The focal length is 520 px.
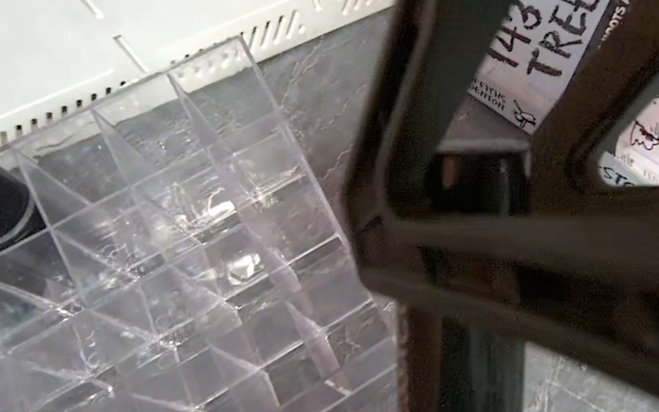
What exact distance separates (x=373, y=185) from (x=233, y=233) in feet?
0.57

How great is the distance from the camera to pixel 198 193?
0.25m

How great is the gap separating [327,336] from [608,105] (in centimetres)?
15.0

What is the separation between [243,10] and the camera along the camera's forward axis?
9.57 inches

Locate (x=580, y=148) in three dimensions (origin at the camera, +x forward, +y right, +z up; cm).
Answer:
(8.1, 4.2, 0.9)

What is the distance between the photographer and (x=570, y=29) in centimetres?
20.5

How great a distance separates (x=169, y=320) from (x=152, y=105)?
0.331 feet

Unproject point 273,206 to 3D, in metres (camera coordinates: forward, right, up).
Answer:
(0.235, -0.021, 0.000)

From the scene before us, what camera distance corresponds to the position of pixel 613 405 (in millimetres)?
166

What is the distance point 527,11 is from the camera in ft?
0.70

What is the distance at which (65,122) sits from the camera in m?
0.26

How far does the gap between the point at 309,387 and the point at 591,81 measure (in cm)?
15.4

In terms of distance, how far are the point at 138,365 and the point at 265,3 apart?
0.15 metres

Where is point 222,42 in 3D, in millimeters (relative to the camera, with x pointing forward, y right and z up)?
(251, -44, 69)

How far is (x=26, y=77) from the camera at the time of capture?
242 millimetres

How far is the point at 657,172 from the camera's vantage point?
17.4 centimetres

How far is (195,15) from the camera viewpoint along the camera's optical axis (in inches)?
9.43
